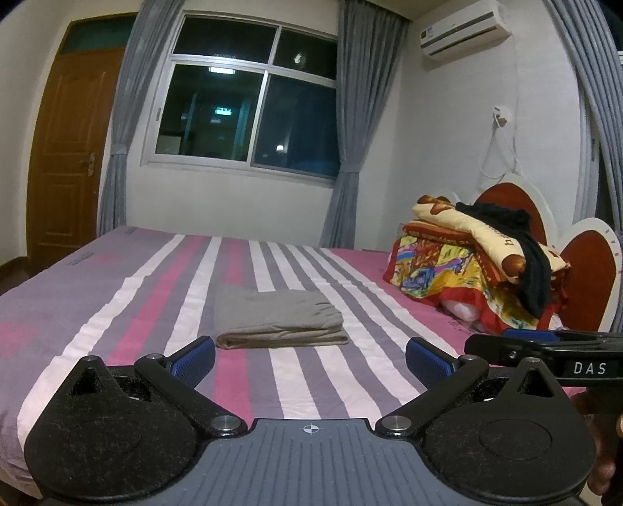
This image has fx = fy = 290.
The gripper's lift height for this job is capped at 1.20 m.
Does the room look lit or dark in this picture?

The room is lit well enough to see clearly, while it is dark outside the window.

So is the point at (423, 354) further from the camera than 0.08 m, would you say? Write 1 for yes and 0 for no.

1

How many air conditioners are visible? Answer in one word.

One

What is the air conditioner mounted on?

The white wall

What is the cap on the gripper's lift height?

The lift height is capped at 1.20 m.

